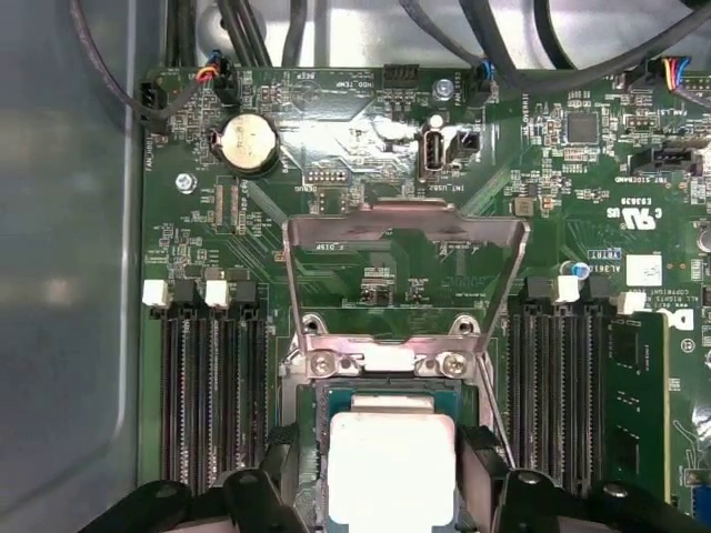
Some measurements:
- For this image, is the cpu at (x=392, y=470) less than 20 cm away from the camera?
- Yes.
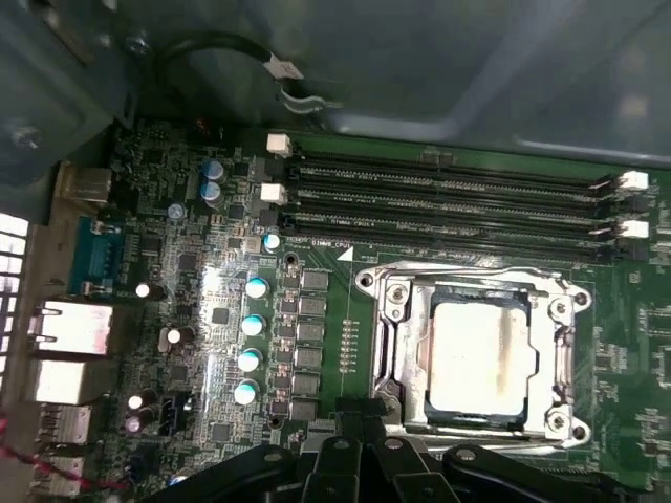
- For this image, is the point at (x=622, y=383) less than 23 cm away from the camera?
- Yes.
